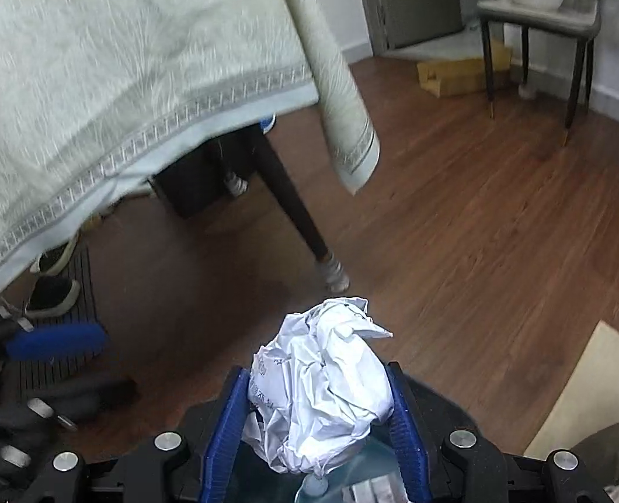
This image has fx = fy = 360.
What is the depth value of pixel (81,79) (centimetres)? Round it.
27
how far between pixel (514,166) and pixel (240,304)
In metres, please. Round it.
0.86
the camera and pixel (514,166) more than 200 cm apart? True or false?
false
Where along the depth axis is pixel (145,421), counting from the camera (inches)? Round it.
25
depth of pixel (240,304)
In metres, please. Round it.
0.80
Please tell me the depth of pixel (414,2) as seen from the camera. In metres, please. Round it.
1.85
